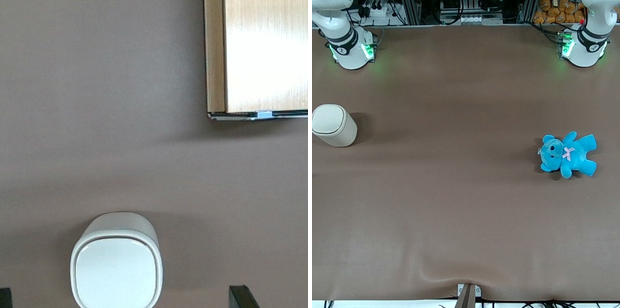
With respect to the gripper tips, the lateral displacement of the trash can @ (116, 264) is 4 centimetres left.
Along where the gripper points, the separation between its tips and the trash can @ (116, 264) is 35 centimetres.
